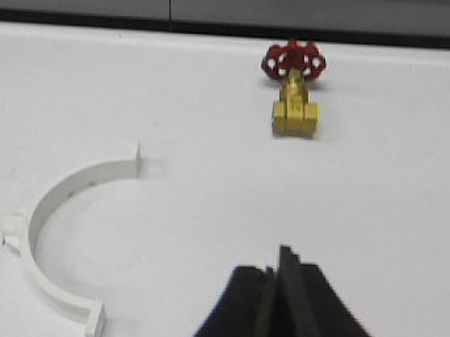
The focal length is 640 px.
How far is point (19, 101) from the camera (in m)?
0.498
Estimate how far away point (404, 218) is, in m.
0.452
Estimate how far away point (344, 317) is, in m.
0.100
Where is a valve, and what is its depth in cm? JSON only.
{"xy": [291, 63], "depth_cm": 51.3}
